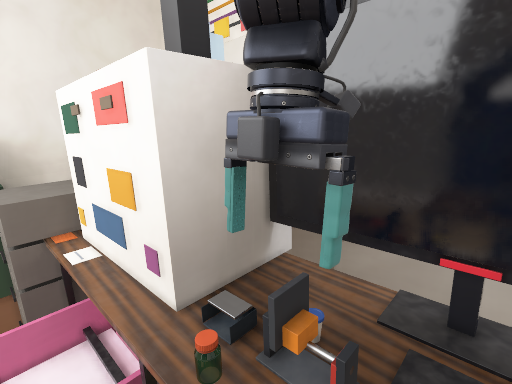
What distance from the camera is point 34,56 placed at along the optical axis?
6.561ft

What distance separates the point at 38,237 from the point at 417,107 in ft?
5.914

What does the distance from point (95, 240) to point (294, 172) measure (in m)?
1.039

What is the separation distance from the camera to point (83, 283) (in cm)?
105.9

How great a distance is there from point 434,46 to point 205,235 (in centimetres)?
79.5

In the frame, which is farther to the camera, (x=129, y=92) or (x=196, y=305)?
(x=196, y=305)

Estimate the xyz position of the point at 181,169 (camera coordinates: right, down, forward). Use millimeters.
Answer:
(-218, -66, 817)

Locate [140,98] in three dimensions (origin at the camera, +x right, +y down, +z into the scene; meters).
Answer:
(-0.319, -0.258, 0.770)

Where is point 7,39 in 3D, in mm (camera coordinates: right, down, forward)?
(-1681, -1031, 1888)

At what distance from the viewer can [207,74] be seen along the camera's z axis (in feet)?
2.753

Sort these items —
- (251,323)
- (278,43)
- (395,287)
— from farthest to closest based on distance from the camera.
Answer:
(395,287)
(251,323)
(278,43)

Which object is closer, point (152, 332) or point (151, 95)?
point (151, 95)

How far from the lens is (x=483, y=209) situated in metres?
0.635

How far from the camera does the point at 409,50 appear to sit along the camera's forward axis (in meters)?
0.675

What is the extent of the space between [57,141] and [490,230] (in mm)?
2618

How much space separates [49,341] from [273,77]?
68.26 inches

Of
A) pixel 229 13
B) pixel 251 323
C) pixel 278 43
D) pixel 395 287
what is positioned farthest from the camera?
pixel 229 13

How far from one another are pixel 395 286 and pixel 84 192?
1.765 m

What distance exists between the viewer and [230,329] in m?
0.717

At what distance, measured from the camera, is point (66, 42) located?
2.123 metres

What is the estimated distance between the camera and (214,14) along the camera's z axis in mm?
2253

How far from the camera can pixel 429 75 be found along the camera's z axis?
657 mm
